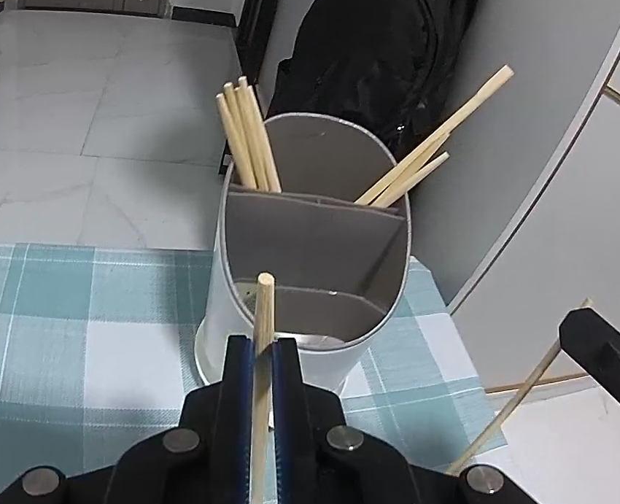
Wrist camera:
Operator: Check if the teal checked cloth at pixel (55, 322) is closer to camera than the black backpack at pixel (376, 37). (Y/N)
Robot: Y
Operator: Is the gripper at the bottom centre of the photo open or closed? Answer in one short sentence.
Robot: The gripper is closed around a thin wooden stick.
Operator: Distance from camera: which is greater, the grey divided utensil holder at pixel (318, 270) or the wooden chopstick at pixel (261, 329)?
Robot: The grey divided utensil holder
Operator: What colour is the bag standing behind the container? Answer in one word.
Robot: Black
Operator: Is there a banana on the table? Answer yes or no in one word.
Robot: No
